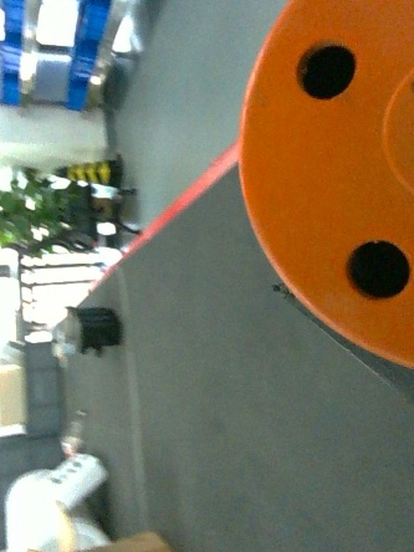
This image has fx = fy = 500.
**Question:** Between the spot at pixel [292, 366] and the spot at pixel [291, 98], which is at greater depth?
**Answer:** the spot at pixel [292, 366]

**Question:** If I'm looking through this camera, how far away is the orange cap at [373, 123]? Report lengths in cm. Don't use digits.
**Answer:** seven centimetres

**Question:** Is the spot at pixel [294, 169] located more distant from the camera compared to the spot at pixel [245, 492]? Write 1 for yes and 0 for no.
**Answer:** 0

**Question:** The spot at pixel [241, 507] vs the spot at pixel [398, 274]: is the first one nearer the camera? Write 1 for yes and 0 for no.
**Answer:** 0

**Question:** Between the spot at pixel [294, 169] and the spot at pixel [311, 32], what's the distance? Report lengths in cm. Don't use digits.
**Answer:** two centimetres

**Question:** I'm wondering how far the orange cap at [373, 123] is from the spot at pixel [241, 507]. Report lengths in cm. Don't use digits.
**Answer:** ninety-one centimetres

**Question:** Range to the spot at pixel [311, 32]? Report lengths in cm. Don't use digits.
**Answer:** seven centimetres

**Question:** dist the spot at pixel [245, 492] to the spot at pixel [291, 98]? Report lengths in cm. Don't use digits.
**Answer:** eighty-eight centimetres

